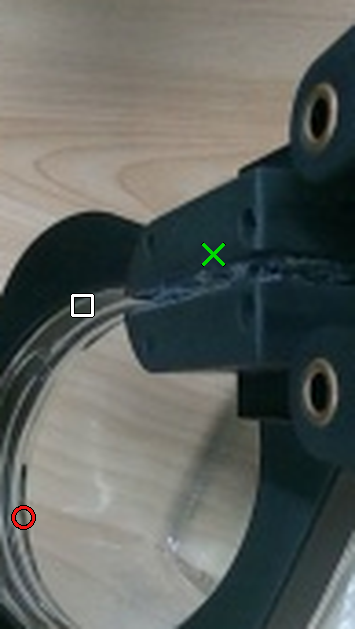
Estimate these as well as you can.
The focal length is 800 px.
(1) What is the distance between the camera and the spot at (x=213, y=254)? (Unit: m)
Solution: approximately 0.092 m
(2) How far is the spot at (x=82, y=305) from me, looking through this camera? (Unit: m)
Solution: approximately 0.130 m
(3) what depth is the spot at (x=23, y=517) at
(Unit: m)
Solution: approximately 0.141 m
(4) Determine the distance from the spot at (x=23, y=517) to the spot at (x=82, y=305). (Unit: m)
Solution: approximately 0.041 m
